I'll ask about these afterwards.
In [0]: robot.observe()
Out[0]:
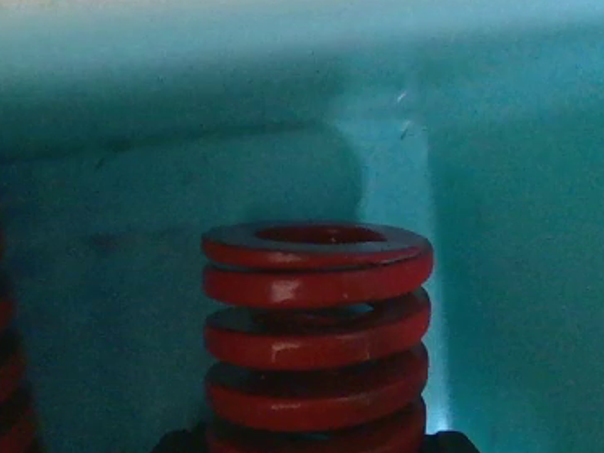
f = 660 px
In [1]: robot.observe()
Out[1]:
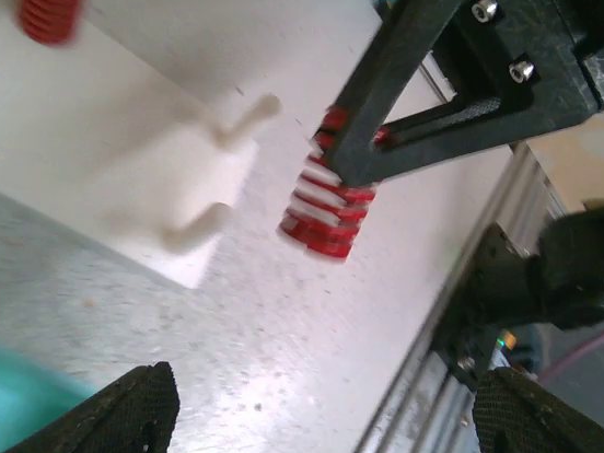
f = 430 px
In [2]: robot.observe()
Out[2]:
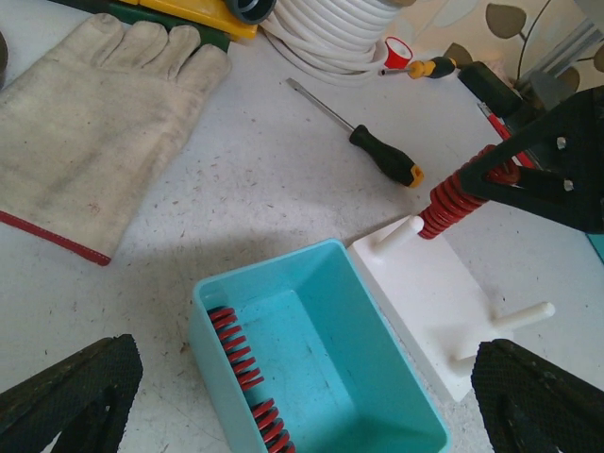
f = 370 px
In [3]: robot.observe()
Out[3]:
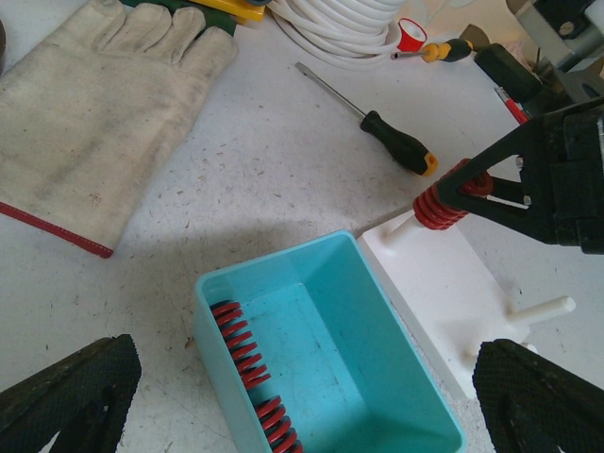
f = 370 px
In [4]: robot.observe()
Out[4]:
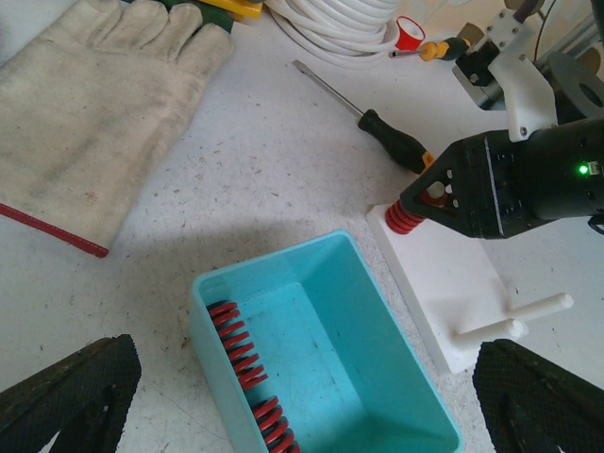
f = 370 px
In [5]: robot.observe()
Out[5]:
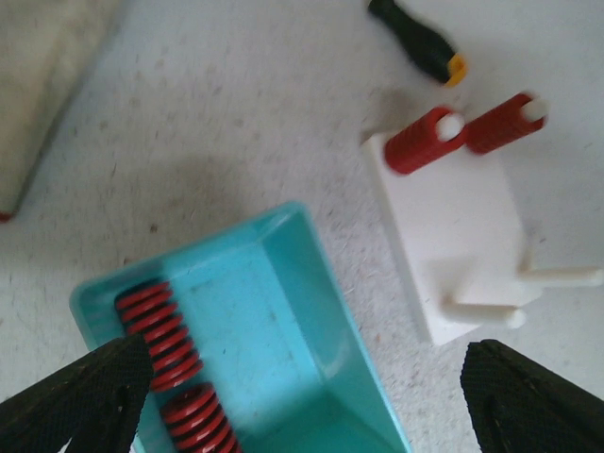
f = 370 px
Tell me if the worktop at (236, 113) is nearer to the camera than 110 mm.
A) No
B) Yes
A)
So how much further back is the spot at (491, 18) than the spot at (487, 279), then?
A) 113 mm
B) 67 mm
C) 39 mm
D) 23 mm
B)
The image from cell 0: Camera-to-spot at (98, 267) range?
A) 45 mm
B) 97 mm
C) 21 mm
B)
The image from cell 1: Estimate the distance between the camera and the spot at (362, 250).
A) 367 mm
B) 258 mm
A)
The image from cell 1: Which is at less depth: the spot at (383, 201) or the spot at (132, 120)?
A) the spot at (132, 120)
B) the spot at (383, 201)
A)
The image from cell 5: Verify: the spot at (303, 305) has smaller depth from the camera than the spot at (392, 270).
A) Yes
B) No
A)
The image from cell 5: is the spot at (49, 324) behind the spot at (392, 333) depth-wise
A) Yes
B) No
B)
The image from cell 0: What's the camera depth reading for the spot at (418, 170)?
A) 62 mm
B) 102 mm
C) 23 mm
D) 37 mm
B)
